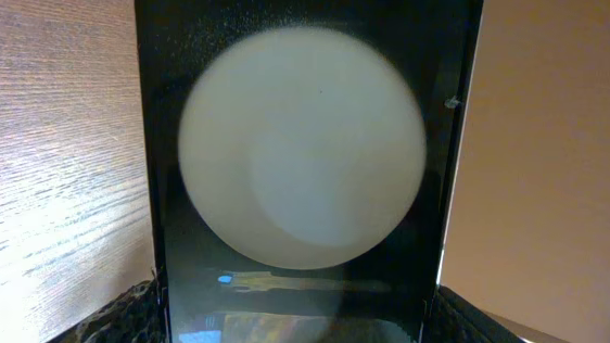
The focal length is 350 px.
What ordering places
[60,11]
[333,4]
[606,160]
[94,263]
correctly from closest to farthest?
[333,4] < [60,11] < [94,263] < [606,160]

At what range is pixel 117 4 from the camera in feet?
0.678

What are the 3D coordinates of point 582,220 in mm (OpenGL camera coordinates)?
(636, -114, -807)

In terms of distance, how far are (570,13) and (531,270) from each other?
57.8cm

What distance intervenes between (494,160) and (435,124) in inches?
33.93

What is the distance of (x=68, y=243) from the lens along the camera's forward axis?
0.702 feet

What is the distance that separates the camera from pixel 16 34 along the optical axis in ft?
0.524

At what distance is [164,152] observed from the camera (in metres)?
0.079

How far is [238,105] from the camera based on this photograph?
74 millimetres

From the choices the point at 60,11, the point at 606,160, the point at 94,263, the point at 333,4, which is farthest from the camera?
the point at 606,160

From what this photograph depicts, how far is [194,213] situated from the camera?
3.28 inches

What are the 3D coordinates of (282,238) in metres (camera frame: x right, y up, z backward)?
(-0.005, -0.016, -0.084)

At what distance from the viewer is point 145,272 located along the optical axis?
11.66 inches

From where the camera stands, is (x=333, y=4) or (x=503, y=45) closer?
(x=333, y=4)

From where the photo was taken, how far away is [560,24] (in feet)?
2.437

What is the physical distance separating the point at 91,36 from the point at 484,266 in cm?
93.7

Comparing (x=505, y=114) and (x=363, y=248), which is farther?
(x=505, y=114)

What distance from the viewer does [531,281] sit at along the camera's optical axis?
85.0 centimetres

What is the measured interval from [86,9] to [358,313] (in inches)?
8.13

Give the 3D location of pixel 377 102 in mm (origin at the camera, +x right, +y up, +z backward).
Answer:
(15, 14, -74)

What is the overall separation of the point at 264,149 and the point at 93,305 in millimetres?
245

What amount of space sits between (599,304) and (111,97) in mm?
1072

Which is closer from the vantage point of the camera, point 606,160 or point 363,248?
point 363,248
